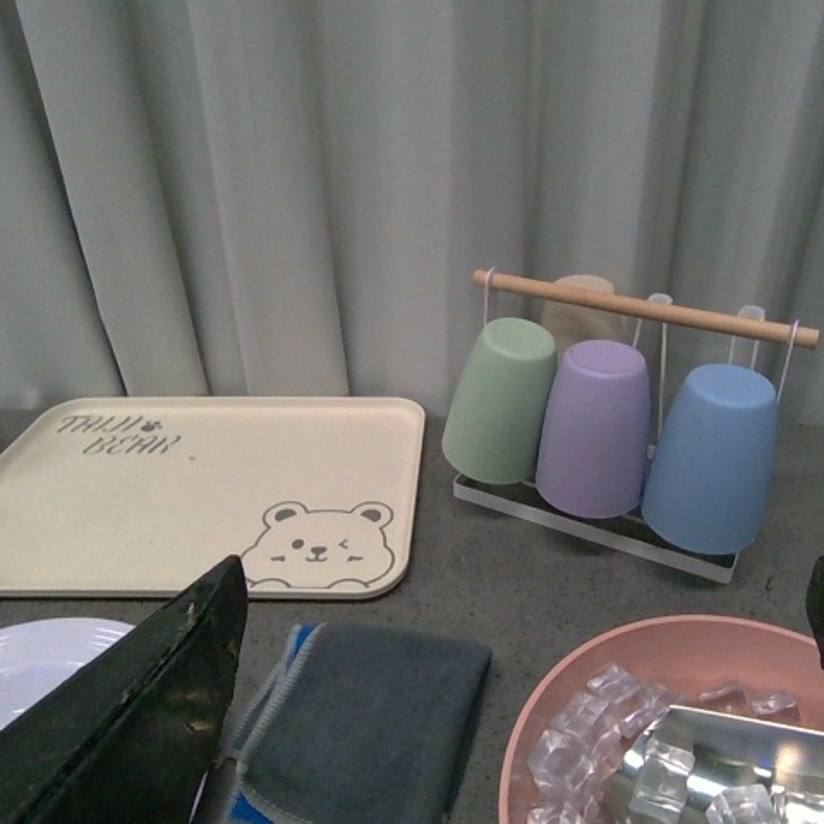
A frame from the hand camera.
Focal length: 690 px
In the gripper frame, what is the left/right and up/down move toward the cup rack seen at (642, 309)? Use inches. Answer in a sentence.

To center the cup rack seen at (642, 309) on the tool axis, the gripper moves 5.0 inches right and 4.3 inches down.

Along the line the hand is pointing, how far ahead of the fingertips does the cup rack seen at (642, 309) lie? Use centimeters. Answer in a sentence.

Along the tool axis, the cup rack seen at (642, 309) sits beyond the tool tip by 39.7 centimeters.

